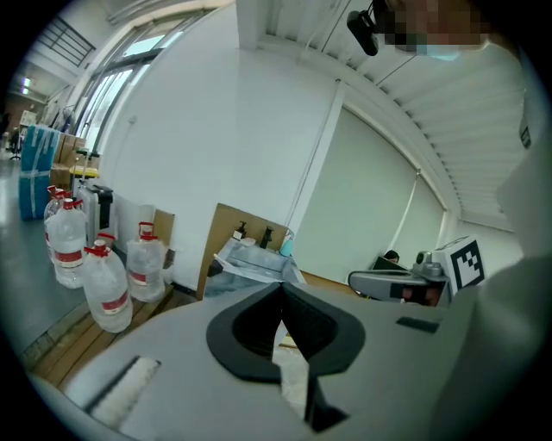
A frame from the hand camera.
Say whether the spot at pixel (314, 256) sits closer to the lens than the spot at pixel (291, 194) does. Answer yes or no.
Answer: No.
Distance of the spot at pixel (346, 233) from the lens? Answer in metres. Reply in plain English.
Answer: Measured from the camera, the spot at pixel (346, 233) is 1.39 m away.
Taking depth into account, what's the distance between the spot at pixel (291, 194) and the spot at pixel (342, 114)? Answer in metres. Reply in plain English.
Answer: The Euclidean distance from the spot at pixel (291, 194) to the spot at pixel (342, 114) measures 1.20 m.
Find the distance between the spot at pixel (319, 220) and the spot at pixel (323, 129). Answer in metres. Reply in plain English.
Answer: From the spot at pixel (319, 220) to the spot at pixel (323, 129) it is 0.88 m.
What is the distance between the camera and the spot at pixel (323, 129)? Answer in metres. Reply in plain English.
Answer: In camera coordinates, the spot at pixel (323, 129) has a depth of 1.03 m.
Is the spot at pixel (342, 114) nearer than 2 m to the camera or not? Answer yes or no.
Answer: Yes.
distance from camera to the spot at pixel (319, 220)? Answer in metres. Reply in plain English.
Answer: The camera's distance to the spot at pixel (319, 220) comes out to 1.30 m.
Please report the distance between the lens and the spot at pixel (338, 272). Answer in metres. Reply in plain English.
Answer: The spot at pixel (338, 272) has a depth from the camera of 1.47 m.
